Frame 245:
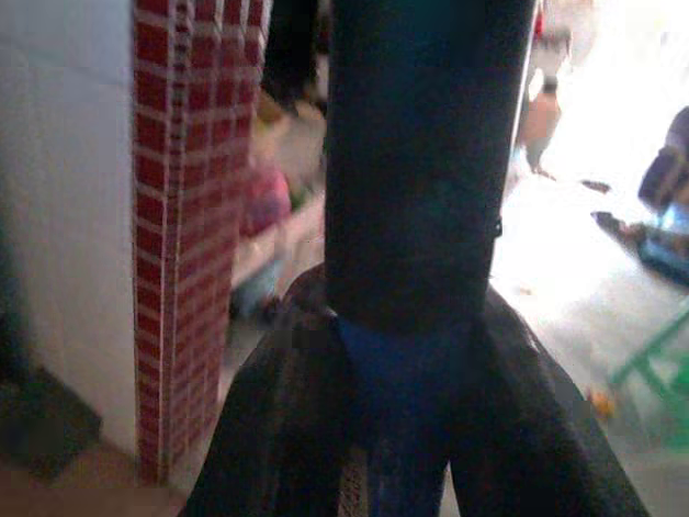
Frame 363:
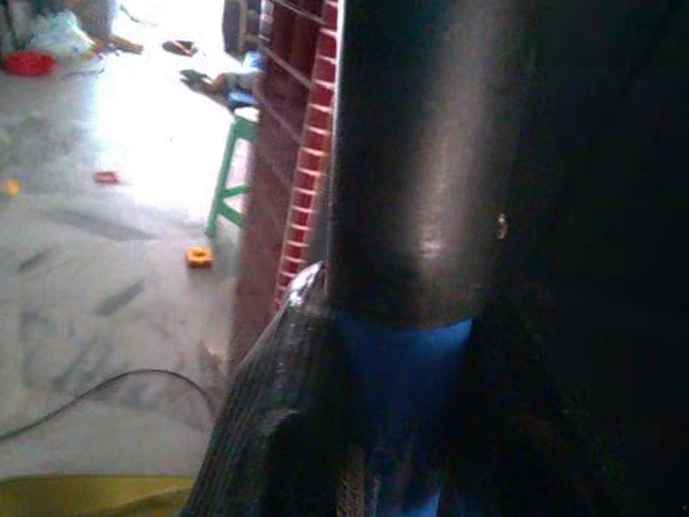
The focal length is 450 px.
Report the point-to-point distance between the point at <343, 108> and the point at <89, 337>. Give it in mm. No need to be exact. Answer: 1173 mm.
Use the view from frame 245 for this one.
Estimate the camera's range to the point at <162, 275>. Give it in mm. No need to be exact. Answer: 606 mm.
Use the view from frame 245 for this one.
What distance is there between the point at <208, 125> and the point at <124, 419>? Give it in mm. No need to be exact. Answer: 588 mm.
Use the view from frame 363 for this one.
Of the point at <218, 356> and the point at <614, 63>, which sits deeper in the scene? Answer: The point at <218, 356>.
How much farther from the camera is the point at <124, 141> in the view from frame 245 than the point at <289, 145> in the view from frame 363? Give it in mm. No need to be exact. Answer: 113 mm.
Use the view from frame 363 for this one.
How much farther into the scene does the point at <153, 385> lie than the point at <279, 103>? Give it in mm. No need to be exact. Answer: 532 mm.
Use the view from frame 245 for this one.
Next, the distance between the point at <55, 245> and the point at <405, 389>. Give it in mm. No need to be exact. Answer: 790 mm.
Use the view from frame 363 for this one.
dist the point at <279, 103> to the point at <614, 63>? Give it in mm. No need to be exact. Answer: 298 mm.
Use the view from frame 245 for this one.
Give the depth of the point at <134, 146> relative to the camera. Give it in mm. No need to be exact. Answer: 540 mm.
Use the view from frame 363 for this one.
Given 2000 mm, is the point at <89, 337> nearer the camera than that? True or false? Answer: True.
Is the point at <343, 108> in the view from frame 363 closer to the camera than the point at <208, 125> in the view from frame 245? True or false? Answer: True.
